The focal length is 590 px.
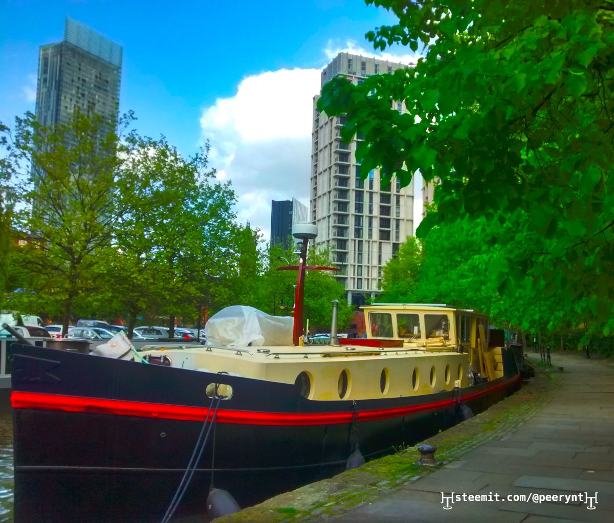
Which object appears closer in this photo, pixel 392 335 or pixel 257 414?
pixel 257 414

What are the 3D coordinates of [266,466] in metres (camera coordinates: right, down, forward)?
(-0.51, 2.59, 7.50)

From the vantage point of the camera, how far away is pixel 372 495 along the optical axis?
5.93 metres

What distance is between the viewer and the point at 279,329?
35.8 ft

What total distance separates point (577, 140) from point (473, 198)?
3.29 feet

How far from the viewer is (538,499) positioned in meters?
5.81

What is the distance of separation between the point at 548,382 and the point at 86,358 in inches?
774

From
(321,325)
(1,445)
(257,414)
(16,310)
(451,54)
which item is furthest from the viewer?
(321,325)

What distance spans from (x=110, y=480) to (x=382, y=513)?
2.88 m

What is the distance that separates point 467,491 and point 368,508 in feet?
4.24

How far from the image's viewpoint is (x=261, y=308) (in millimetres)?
45562

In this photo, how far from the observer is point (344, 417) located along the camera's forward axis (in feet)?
28.9

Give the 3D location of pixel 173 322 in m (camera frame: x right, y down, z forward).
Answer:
(-7.20, 3.26, 31.95)

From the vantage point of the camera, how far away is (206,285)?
1120 inches

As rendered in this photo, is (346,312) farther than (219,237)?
Yes

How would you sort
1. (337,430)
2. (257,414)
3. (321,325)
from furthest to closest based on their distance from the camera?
(321,325)
(337,430)
(257,414)

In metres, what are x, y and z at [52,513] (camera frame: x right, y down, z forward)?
(-2.57, 2.55, 6.00)

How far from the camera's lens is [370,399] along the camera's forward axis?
9.59 m

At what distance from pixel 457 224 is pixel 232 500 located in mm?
17405

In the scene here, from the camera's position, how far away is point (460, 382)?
531 inches

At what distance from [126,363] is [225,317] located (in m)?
4.06

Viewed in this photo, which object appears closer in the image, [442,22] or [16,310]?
[442,22]

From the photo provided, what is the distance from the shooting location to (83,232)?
2134 centimetres
